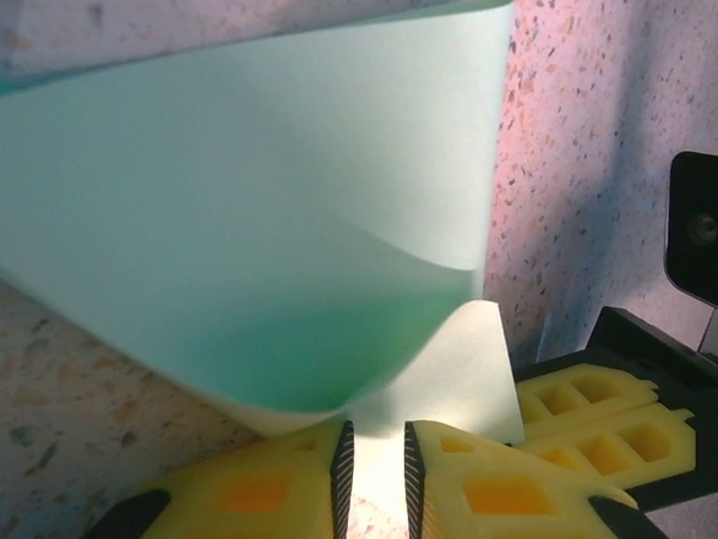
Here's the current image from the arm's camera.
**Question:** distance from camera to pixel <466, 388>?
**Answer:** It's about 10 centimetres away.

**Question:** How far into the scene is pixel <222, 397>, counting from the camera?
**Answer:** 7 centimetres or so.

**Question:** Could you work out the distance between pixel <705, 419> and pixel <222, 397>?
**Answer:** Approximately 11 centimetres.

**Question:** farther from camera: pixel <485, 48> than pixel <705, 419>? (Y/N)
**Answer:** N.

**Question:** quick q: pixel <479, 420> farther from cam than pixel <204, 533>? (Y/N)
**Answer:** Y.

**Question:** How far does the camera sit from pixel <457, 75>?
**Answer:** Its depth is about 8 centimetres.

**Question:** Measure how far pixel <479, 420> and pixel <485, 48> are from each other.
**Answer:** I'd say 8 centimetres.

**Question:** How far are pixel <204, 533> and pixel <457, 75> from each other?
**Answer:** I get 8 centimetres.

